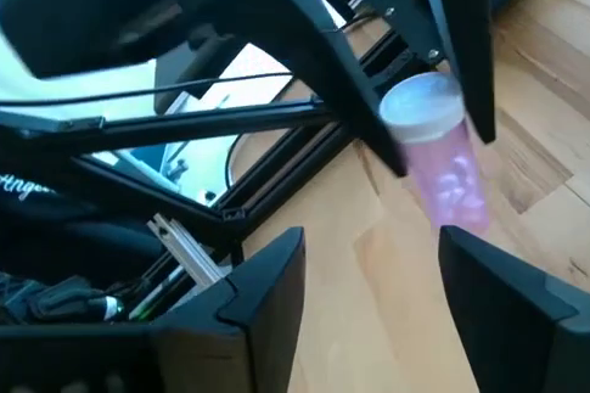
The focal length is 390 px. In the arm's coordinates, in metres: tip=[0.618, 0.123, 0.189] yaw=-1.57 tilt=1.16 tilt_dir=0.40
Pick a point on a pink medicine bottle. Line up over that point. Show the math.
Pink medicine bottle: pixel (453, 180)
Spot straight below the gripper: (577, 355)
Offset right in the picture ≈ 0.014 m (measured in the arm's xy plane; from this camera angle, the point appears left of the landing spot)
Offset up in the picture ≈ 0.028 m
Picture right, in the arm's axes = (cos(yaw), sin(yaw)) = (cos(-1.57), sin(-1.57)) = (0.001, -1.000)
Picture up, in the arm's axes = (-sin(yaw), cos(yaw)) = (1.000, 0.001)
Move = offset right · picture right + offset up · picture up = 0.014 · (0.001, -1.000) + 0.028 · (1.000, 0.001) = (0.028, -0.014) m
Goal = tip + move = (0.618, 0.123) + (0.028, -0.014) = (0.646, 0.109) m
Distance to move = √(0.028² + (-0.014)²) = 0.031 m
Already lined up (within 0.02 m)? 0.031 ≥ 0.02, so no
